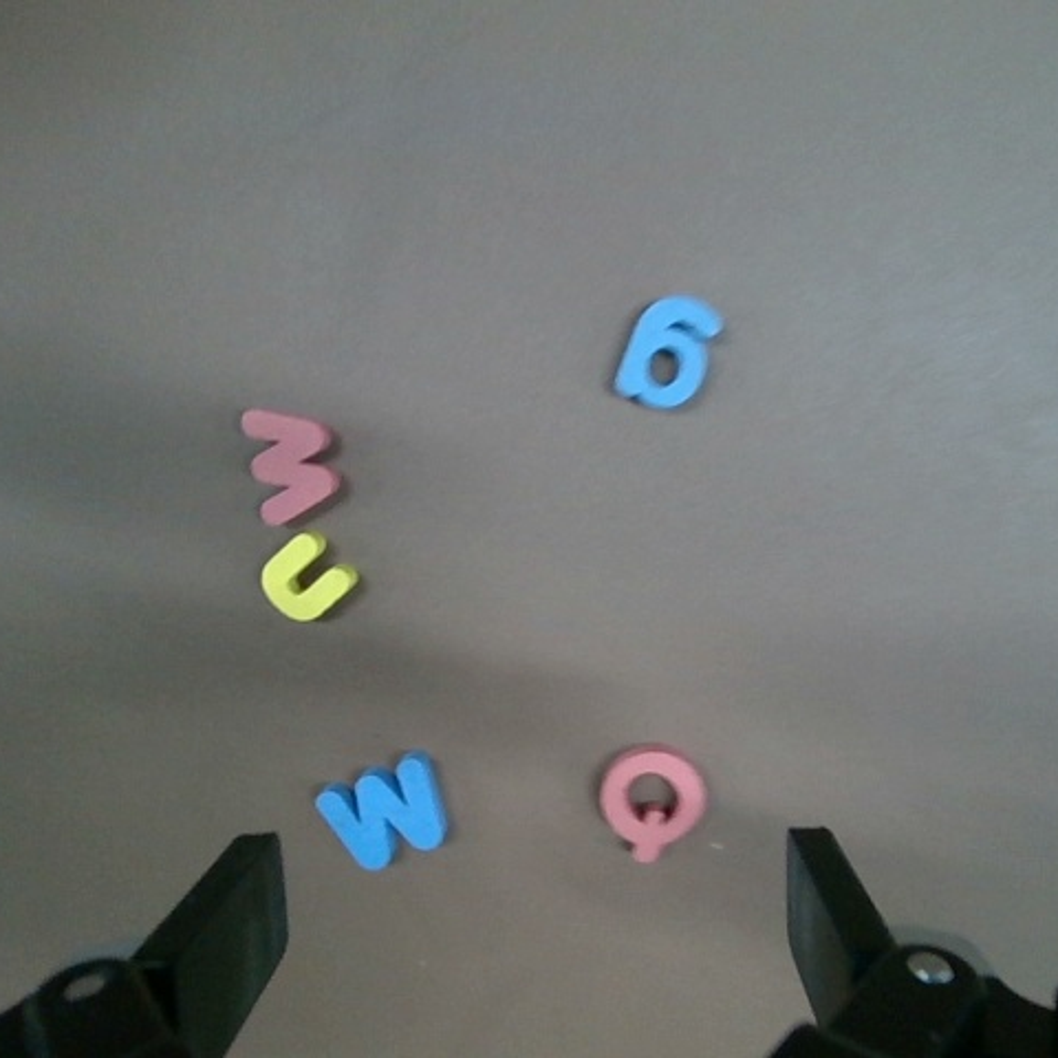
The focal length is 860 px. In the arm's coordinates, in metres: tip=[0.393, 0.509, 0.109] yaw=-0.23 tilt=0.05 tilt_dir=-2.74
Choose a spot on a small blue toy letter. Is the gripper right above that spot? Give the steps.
Small blue toy letter: at (364, 810)
Spot straight below the gripper: (570, 666)
Offset right in the image: about -0.067 m
Offset up in the image: about -0.047 m
Image right, in the arm's axes = (cos(yaw), sin(yaw)) = (cos(-0.23), sin(-0.23)) = (0.974, -0.228)
Image up, in the arm's axes = (-sin(yaw), cos(yaw)) = (0.228, 0.974)
Move = offset right * image right + offset up * image up = -0.067 * (0.974, -0.228) + (-0.047) * (0.228, 0.974) = (-0.076, -0.031) m
Target = tip + move = (0.393, 0.509) + (-0.076, -0.031) = (0.317, 0.478) m
Length of the move = sqrt((-0.076)^2 + (-0.031)^2) = 0.082 m
Lined up (within 0.02 m)? 0.082 >= 0.02, so no
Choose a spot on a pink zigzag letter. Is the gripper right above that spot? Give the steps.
Pink zigzag letter: at (303, 439)
Spot straight below the gripper: (570, 666)
Offset right in the image: about -0.080 m
Offset up in the image: about 0.075 m
Image right, in the arm's axes = (cos(yaw), sin(yaw)) = (cos(-0.23), sin(-0.23)) = (0.974, -0.228)
Image up, in the arm's axes = (-sin(yaw), cos(yaw)) = (0.228, 0.974)
Move = offset right * image right + offset up * image up = -0.080 * (0.974, -0.228) + 0.075 * (0.228, 0.974) = (-0.061, 0.091) m
Target = tip + move = (0.393, 0.509) + (-0.061, 0.091) = (0.332, 0.600) m
Length of the move = sqrt((-0.061)^2 + 0.091^2) = 0.110 m
Lined up (within 0.02 m)? 0.110 >= 0.02, so no
